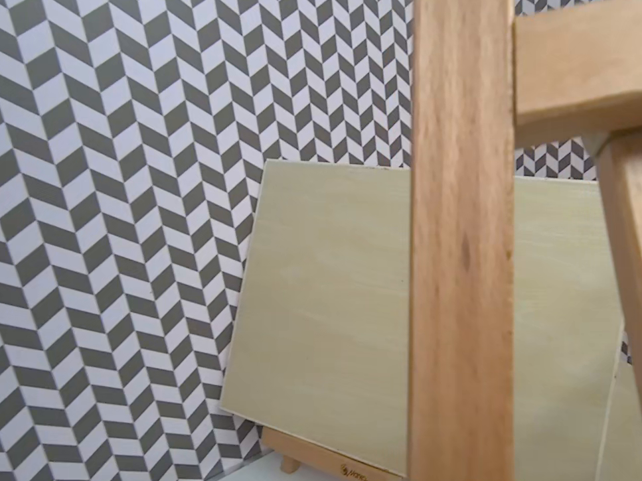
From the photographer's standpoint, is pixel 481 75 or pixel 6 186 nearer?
pixel 481 75

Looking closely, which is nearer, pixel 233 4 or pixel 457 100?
pixel 457 100

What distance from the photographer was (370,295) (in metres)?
0.465

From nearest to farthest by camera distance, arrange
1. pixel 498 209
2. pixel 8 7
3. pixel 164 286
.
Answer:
pixel 498 209
pixel 8 7
pixel 164 286

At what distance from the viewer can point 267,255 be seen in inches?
22.72

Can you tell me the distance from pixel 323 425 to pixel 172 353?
206mm

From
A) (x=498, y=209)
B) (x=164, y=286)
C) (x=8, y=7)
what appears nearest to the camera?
(x=498, y=209)

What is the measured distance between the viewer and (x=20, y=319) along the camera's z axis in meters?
0.489

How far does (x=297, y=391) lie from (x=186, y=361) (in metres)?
0.152

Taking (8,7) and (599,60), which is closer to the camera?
(599,60)

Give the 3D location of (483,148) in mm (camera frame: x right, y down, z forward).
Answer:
(27, -14, 69)

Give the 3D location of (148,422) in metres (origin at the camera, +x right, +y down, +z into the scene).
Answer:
(-0.193, 0.201, 0.558)

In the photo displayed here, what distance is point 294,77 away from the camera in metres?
0.608

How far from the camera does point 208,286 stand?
1.901ft

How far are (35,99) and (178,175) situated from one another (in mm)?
132

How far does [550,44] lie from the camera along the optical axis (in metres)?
0.071

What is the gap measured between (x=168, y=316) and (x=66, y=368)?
0.105 meters

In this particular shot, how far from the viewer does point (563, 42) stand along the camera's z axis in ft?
0.232

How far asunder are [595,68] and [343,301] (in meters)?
0.429

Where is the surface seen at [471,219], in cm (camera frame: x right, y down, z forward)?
(2.4, -0.3, 6.8)

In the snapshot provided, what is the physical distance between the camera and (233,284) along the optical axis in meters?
0.597

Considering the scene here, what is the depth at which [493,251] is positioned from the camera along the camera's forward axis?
0.067m

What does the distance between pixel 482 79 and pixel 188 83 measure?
518 millimetres
